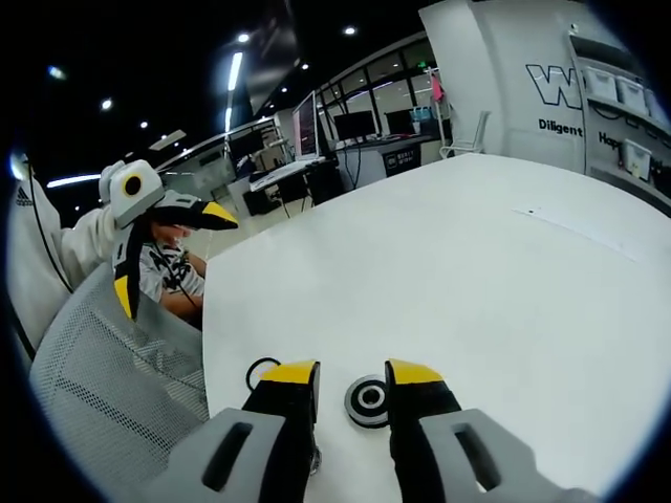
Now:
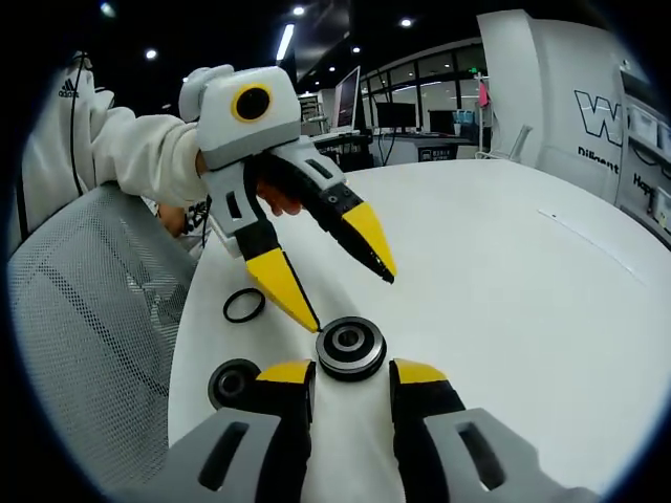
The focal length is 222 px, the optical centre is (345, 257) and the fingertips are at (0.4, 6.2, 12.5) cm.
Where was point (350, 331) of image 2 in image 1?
[373, 390]
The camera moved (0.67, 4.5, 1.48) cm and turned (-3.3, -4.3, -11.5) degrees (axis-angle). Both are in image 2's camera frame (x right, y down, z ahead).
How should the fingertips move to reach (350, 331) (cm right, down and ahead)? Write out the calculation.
Match in image 1: (373, 390)
Lens distortion: too large to triangulate
Depth ≈ 13.3 cm
Right of the camera ≈ 0.3 cm
Down from the camera ≈ 4.6 cm
From the fingertips = (right, down, depth) − fingertips = (0.3, 4.6, 13.3) − (0.4, 6.2, 12.5) = (-0.1, -1.6, 0.8) cm
Between the fingers? maybe
